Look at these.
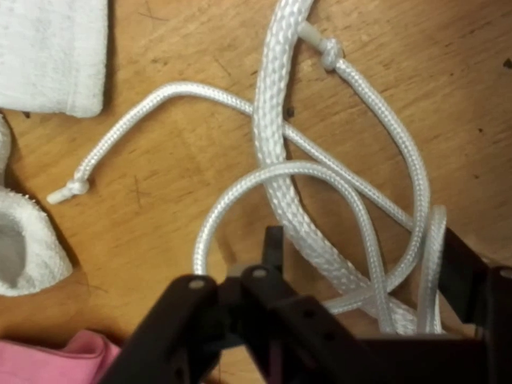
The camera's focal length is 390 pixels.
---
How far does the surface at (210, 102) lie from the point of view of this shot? 19.1 centimeters.
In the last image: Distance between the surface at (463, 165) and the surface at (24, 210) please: 22.2 centimeters.
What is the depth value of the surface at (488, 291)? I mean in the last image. 10.4 centimeters.
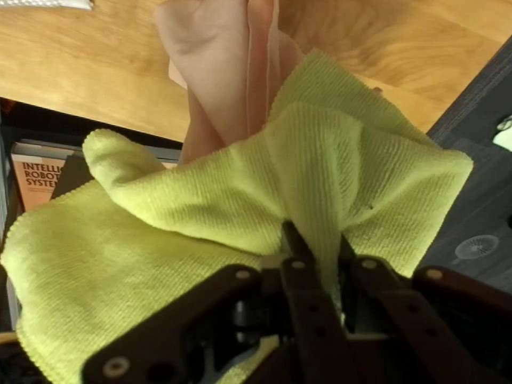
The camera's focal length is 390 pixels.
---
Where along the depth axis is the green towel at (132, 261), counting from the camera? 16.1 centimeters.
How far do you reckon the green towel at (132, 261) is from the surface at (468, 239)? 246.1 centimeters.
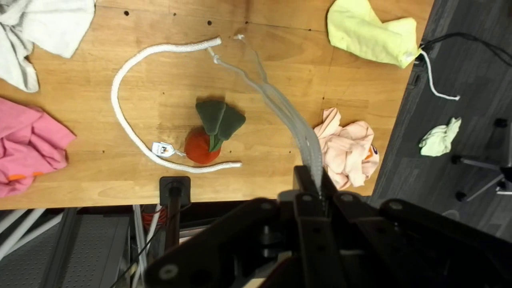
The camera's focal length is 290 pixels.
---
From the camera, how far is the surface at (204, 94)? 66.8 centimeters.
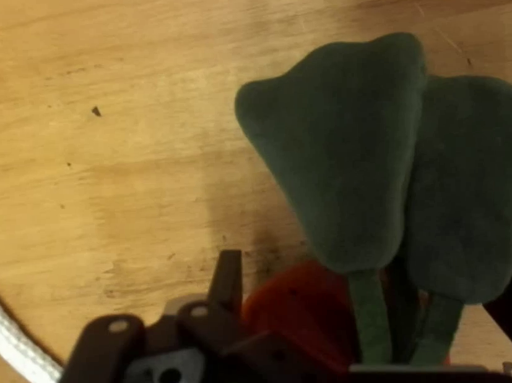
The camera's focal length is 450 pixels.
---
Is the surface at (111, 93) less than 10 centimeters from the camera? No.
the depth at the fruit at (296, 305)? 15.6 centimeters.
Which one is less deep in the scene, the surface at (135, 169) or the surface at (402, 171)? The surface at (402, 171).
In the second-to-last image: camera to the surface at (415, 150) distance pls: 211.8 centimeters.
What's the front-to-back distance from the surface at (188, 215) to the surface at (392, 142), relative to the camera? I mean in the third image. 69.9 centimeters.
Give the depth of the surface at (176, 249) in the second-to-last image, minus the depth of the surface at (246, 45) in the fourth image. -9.5 centimeters.
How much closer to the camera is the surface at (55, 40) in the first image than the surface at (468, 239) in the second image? 207.4 centimeters.
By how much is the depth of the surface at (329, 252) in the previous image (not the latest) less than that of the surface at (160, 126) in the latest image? 11.5 centimeters.
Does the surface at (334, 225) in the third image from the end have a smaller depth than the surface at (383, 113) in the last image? No.
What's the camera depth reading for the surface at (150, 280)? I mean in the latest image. 21.8 centimeters.
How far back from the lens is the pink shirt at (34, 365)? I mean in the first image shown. 21.6 centimeters.
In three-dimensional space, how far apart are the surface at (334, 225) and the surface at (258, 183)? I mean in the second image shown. 3.7 centimeters.
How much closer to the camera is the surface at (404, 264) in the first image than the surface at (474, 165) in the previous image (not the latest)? 212.3 centimeters.
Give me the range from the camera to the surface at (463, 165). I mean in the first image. 16.6 centimeters.
